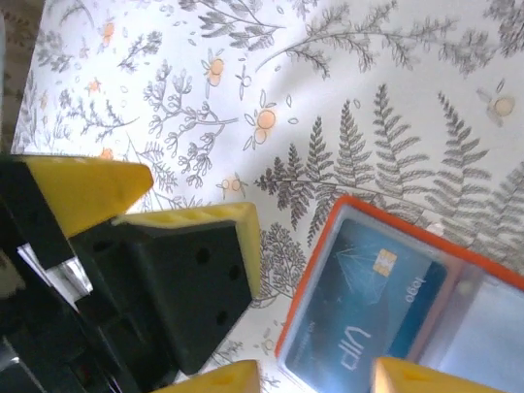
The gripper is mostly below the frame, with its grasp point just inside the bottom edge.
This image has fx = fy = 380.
How much do I need to move up or down, in my own frame, to center the gripper on the flowery table cover at (467, 116)?
(a) 4.8 cm up (b) 4.8 cm down
a
so is the flowery table cover at (467, 116) left of the tool tip or what
(a) Yes (b) No
b
In the approach direction, what's the distance between the fingertips and the flowery table cover at (467, 116)?
(a) 2.1 cm (b) 10.0 cm (c) 1.0 cm (d) 4.6 cm
b
How far the fingers are from the blue card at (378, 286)?
(a) 4.4 cm (b) 8.6 cm (c) 16.8 cm (d) 2.2 cm
b
